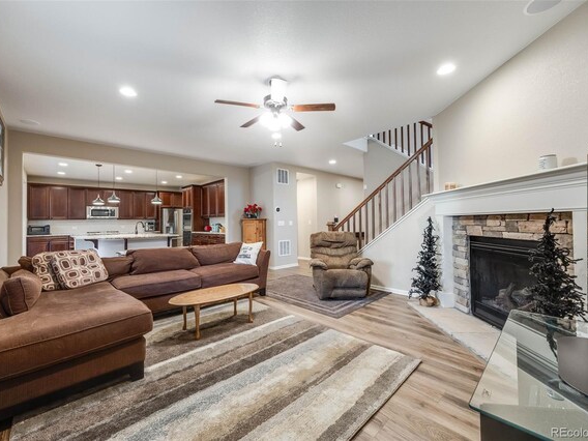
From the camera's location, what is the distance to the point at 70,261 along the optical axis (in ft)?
9.05

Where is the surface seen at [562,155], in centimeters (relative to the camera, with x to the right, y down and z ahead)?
(219, -53, 210)

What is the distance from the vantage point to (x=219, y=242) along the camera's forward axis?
6945 mm

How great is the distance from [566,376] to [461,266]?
2.36 meters

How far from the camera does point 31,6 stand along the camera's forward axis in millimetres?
1709

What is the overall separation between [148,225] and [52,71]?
6.70 meters

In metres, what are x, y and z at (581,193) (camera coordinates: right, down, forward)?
(2.05, -0.20, 1.85)

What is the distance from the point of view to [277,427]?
4.69ft

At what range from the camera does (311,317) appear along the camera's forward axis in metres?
3.11

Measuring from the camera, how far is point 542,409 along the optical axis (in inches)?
38.9

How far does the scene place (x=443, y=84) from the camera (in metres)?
2.91

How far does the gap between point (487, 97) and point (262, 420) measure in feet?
12.2

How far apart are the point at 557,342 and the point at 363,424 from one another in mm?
1145

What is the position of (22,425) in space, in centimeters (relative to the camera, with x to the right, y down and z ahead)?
(-159, 120, 141)

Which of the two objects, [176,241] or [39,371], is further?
[176,241]

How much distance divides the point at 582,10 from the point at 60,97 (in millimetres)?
5069

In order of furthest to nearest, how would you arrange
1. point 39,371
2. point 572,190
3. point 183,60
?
point 183,60 → point 572,190 → point 39,371

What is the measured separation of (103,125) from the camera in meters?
3.74

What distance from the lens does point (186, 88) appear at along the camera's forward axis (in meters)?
2.81

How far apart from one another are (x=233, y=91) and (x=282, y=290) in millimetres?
3137

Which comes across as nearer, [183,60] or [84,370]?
[84,370]

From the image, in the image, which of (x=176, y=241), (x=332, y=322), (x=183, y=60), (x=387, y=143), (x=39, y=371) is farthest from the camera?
(x=176, y=241)

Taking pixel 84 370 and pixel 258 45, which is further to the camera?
pixel 258 45
